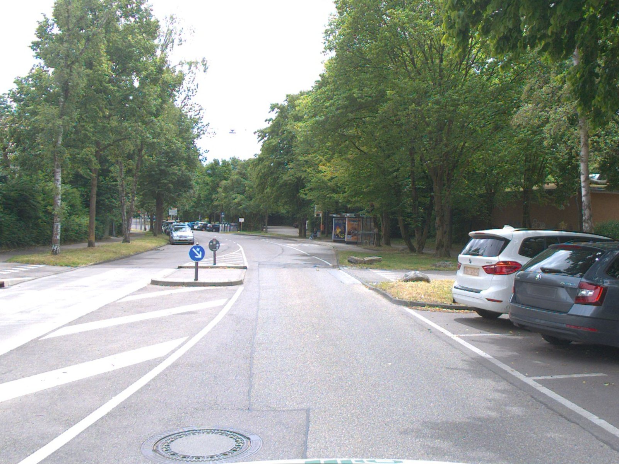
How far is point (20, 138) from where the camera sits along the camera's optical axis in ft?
88.1

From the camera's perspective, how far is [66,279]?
17459mm

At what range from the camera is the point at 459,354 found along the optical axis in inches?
308

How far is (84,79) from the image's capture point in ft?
75.7

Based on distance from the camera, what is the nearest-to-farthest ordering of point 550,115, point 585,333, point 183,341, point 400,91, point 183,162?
1. point 585,333
2. point 183,341
3. point 550,115
4. point 400,91
5. point 183,162

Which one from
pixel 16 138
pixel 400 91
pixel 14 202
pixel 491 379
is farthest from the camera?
pixel 14 202

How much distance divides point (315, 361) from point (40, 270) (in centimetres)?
1508

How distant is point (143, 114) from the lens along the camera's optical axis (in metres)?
27.2

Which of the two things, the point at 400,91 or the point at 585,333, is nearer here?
the point at 585,333

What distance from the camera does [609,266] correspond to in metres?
7.42

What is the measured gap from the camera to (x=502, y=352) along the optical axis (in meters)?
8.07

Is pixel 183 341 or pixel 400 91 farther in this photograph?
pixel 400 91

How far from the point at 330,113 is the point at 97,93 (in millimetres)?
11782

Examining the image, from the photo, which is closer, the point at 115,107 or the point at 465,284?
the point at 465,284

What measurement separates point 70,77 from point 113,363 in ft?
57.4

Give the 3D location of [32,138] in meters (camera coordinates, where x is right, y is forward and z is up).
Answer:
(-12.00, 27.27, 3.87)

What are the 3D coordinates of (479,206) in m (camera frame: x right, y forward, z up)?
(11.12, 40.55, 1.59)

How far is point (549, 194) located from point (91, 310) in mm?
31922

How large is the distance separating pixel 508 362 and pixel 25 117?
79.3ft

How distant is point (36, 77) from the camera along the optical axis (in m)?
25.0

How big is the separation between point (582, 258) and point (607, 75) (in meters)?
6.05

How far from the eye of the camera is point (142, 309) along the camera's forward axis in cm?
1133

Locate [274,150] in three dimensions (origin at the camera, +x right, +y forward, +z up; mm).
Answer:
(-4250, 76303, 9455)
